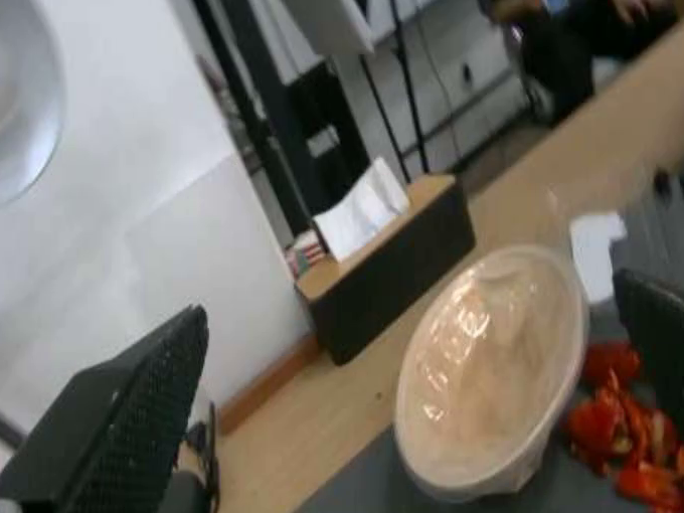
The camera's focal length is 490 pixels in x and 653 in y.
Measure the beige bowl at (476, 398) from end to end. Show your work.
True size ~ 20.9 cm
Opposite edges: (434, 495), (544, 247)
Apparent size = sqrt((544 - 434)**2 + (495 - 247)**2) = 271 px
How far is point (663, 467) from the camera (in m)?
0.33
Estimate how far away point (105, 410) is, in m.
0.08
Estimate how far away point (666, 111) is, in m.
0.66
